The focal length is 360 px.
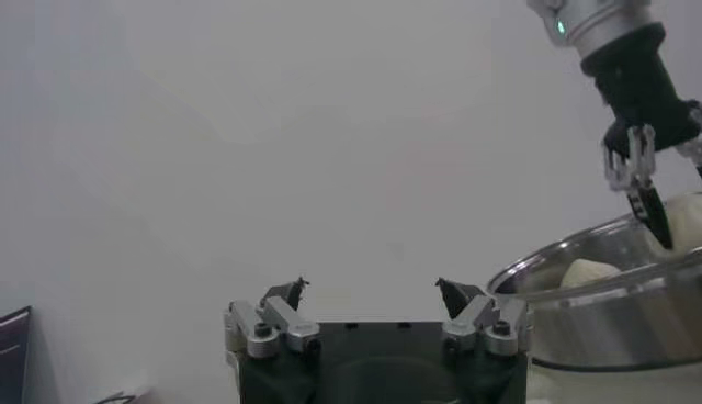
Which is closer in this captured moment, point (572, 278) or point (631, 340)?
point (631, 340)

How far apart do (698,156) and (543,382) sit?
0.265 metres

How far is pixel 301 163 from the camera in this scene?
2.062 feet

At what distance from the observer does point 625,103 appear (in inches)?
13.39

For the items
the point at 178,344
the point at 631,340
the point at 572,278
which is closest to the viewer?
the point at 631,340

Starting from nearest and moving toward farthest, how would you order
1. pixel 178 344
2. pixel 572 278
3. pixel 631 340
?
pixel 631 340 < pixel 572 278 < pixel 178 344

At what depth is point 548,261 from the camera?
48.8 cm

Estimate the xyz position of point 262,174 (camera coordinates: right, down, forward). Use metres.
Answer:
(-0.154, -0.059, 0.631)

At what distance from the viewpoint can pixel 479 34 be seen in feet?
1.978

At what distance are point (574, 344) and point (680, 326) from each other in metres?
0.071

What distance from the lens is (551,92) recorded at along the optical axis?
1.955ft

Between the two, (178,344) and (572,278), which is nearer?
(572,278)

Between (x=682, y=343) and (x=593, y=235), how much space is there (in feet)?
0.859

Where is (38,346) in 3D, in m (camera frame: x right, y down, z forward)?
(-0.569, 0.252, 0.654)

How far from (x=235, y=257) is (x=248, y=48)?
1.198 ft

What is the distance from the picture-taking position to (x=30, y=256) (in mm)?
654

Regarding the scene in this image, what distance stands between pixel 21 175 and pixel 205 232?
0.361 meters

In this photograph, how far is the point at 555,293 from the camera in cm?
30.4

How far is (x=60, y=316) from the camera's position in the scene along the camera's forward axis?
2.132 feet

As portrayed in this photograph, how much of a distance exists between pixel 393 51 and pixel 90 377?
785 millimetres

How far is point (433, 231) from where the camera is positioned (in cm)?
61.7

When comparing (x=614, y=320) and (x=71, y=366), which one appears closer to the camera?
(x=614, y=320)

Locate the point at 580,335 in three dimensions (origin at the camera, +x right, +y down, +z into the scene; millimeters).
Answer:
(187, 104, 292)
